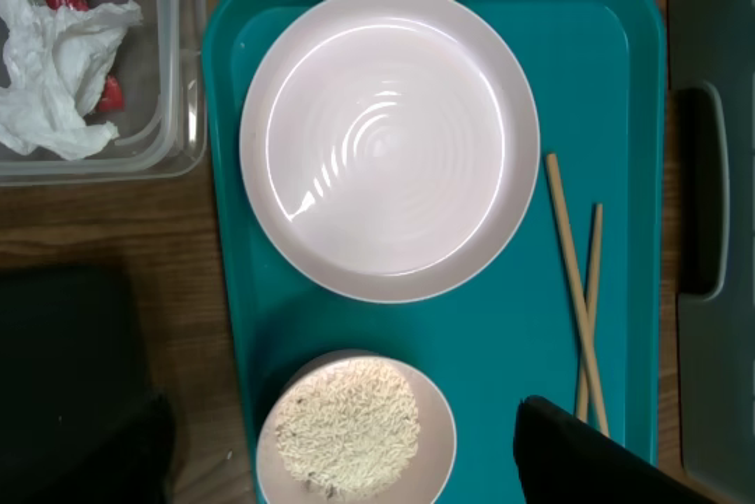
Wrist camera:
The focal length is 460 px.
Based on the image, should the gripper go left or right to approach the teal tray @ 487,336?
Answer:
right
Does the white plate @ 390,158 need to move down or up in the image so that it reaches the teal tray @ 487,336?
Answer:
down
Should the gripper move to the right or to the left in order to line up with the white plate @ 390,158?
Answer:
right
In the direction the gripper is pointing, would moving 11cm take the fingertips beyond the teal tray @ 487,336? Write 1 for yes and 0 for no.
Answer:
0
